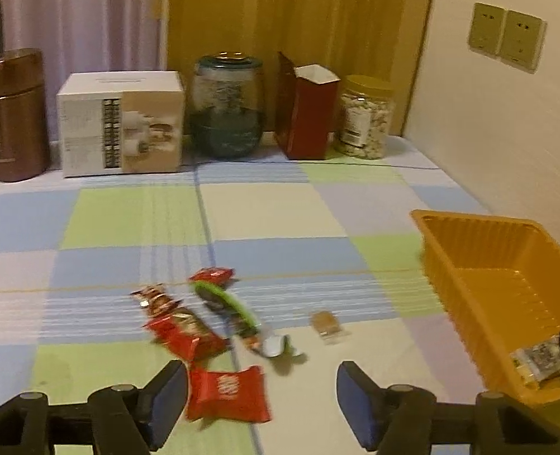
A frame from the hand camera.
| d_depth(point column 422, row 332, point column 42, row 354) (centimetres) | 8.3 |
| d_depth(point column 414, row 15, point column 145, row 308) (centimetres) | 36.1 |
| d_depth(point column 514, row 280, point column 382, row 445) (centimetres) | 40.8 |
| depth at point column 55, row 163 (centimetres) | 60.1 |
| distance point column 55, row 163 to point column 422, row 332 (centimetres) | 58.3 |
